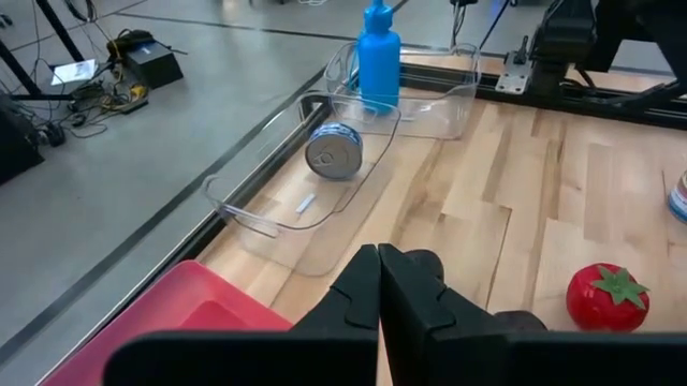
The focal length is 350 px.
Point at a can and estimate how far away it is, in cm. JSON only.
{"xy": [334, 149], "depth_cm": 50.9}
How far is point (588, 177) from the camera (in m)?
0.512
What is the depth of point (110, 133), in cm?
237.8
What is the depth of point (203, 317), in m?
0.392
